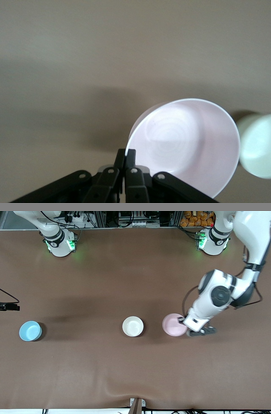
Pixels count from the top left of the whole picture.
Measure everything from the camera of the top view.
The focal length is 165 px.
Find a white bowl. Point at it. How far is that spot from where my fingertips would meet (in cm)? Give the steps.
Where the fingertips would meet: at (126, 165), depth ~ 16.4 cm
White bowl: at (256, 146), depth ~ 29.1 cm
Forward = object depth - fingertip depth = 29.1 - 16.4 = 12.7 cm
Right of the fingertips ~ 22.4 cm
Down from the fingertips ~ 1.5 cm
Straight-line distance = sqrt(forward**2 + right**2 + down**2) = sqrt(12.7**2 + 22.4**2 + 1.5**2) = 25.8 cm
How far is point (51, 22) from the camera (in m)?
0.26
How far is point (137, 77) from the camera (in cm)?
28.5
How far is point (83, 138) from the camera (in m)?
0.30
